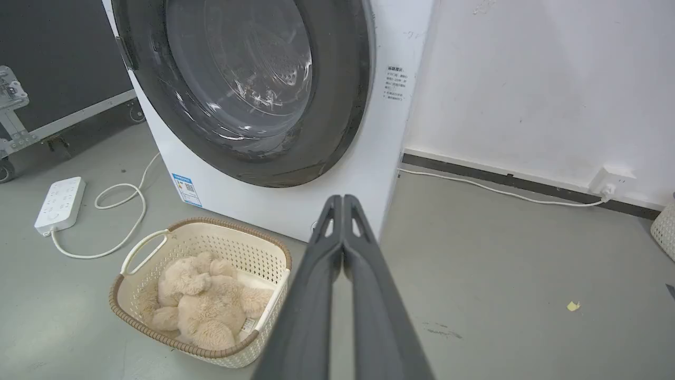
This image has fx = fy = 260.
[request] Judging by depth only, is pixel (617, 297) nearer to the viewer than pixel (396, 103)?
[reply] No.
[request] What's the camera depth reading for pixel (317, 19)?
[reply] Roughly 33.3 centimeters.
[request] What is the depth value of pixel (321, 95)?
[reply] Roughly 38.8 centimeters.
[request] closest to cam between pixel (236, 257) and pixel (184, 16)?
[reply] Pixel (184, 16).
[request] Give the depth of pixel (591, 344) relative to the camera.
[reply] Roughly 53.4 centimeters.
